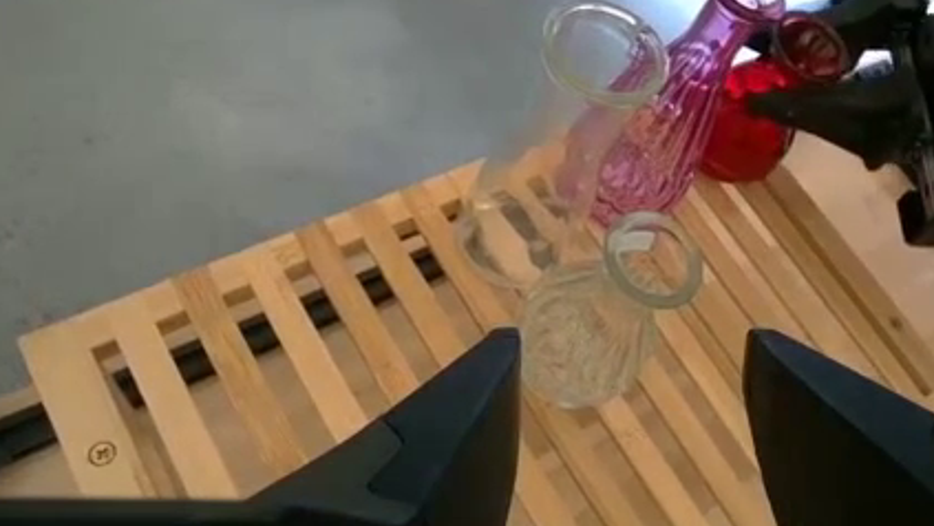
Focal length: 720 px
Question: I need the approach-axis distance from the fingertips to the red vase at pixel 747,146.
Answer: 11.9 in

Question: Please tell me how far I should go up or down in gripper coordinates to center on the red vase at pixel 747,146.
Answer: down 1.5 in

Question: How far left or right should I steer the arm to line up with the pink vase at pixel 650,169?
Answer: right 1.3 in

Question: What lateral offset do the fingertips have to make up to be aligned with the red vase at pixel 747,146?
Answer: right 3.6 in

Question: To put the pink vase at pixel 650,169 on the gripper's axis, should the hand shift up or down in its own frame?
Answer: down

